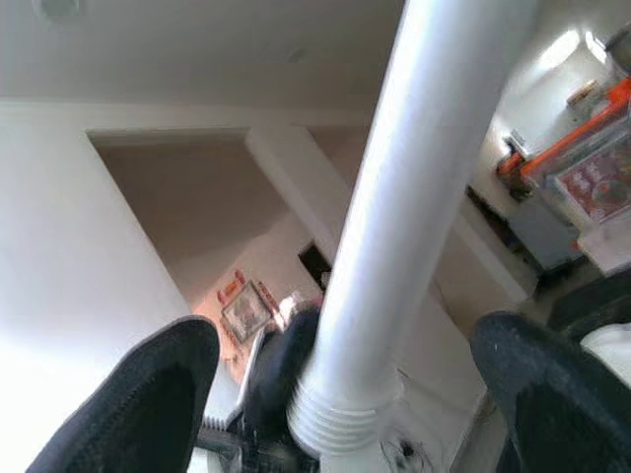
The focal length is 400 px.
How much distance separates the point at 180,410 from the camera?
75 mm

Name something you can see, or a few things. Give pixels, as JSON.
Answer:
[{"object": "leg", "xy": [414, 197]}]

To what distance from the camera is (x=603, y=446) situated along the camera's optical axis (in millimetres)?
62

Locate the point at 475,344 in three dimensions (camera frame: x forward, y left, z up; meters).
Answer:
(0.096, -0.038, -0.027)

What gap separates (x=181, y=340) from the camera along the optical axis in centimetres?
8.0

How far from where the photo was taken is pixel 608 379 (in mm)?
64

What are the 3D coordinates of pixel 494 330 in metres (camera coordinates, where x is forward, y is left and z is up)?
(0.086, -0.039, -0.021)

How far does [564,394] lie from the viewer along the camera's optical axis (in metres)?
0.07

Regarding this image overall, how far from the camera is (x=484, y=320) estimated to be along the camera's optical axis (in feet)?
0.30

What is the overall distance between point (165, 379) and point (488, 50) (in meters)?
0.13

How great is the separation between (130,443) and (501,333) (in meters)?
0.07

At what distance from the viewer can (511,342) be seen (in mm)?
81

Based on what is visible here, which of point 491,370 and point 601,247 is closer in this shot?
point 491,370

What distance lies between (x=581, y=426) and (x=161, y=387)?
71mm

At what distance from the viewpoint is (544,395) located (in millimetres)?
72

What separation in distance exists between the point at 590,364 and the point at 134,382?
76mm

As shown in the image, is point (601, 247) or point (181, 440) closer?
point (181, 440)
